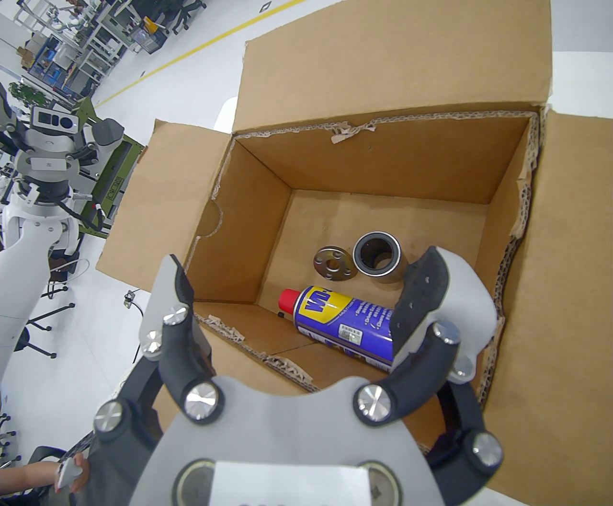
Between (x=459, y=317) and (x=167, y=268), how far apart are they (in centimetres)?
11.8

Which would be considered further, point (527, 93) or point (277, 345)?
point (277, 345)

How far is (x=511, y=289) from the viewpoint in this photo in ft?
0.437

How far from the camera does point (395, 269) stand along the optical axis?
0.792 feet

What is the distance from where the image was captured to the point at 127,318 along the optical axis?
162.4 centimetres

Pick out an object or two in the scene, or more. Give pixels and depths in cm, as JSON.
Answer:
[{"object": "flat metal flange", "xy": [335, 262], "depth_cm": 32.4}, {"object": "short metal sleeve", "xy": [378, 254], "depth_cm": 29.4}]

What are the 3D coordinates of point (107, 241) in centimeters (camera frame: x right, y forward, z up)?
(-25.5, 29.2, 0.6)

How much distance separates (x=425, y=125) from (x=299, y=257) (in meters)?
0.255

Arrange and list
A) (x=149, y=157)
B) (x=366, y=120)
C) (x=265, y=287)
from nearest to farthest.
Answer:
1. (x=366, y=120)
2. (x=149, y=157)
3. (x=265, y=287)

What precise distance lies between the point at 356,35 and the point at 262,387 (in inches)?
12.90

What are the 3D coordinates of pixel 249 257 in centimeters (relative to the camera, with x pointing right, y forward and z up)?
(-8.2, 36.5, -1.8)

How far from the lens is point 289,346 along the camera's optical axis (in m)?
0.242

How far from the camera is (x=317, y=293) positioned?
29.0cm

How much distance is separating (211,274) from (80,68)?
584.5 centimetres

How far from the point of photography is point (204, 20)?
2752 mm

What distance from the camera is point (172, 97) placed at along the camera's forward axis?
2.404 metres

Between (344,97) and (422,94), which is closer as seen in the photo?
(422,94)

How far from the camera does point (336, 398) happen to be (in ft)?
0.191
